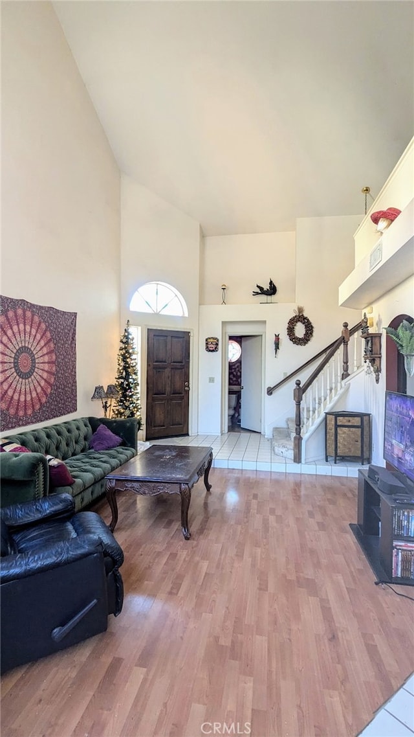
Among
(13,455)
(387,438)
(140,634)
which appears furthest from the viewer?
(387,438)

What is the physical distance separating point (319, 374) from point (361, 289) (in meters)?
1.90

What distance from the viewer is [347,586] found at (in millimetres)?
2285

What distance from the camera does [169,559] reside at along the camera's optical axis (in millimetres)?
2592

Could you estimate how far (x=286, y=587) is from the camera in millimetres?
2270

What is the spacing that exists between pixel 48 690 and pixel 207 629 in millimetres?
829

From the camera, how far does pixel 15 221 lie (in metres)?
3.46

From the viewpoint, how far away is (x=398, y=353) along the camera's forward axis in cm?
376

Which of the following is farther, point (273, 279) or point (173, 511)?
point (273, 279)

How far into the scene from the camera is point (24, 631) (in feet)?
5.38

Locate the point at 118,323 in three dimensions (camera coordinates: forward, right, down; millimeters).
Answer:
(6039, -1622, -820)

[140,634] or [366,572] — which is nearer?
[140,634]

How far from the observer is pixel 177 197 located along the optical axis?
6.36 metres

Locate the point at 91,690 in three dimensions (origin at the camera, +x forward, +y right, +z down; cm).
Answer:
(154, -54, 150)

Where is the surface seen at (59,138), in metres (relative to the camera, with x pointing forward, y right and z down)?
(4.24, -1.89, -2.94)

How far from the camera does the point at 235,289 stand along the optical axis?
286 inches

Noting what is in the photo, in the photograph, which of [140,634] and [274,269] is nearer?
[140,634]

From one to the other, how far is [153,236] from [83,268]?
2.03 metres

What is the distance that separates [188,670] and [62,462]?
2.05 metres

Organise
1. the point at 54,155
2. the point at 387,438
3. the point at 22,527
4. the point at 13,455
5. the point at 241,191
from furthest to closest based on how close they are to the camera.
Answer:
the point at 241,191
the point at 54,155
the point at 387,438
the point at 13,455
the point at 22,527

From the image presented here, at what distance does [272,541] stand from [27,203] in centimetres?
424

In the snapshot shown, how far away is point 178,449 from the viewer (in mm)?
3963

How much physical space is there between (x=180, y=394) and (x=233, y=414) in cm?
227
